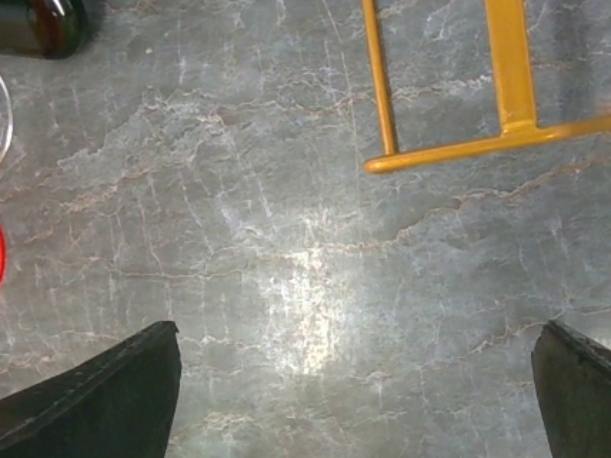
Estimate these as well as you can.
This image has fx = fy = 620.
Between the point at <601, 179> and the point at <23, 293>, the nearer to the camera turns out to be the point at <601, 179>.
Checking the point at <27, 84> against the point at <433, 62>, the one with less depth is the point at <433, 62>.
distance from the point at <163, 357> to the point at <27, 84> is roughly 24.8 centimetres
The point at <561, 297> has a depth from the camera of 24.1 centimetres.
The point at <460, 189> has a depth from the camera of 25.4 centimetres.
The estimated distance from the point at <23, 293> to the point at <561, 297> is 27.6 centimetres.
